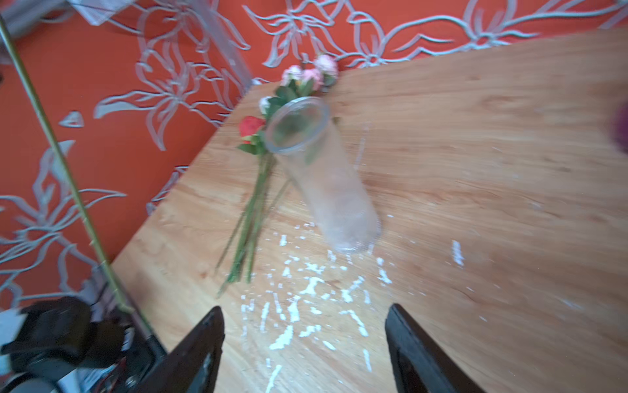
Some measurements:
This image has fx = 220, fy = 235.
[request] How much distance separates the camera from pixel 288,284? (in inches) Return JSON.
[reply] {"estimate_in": 13.3}
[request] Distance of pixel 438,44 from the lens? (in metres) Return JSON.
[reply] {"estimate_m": 0.492}
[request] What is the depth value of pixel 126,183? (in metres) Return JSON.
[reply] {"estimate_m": 0.634}
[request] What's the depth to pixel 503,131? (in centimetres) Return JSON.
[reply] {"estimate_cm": 32.6}
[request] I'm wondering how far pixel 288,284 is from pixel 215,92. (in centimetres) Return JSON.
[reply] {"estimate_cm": 72.0}
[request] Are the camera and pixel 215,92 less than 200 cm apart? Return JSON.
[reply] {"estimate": true}
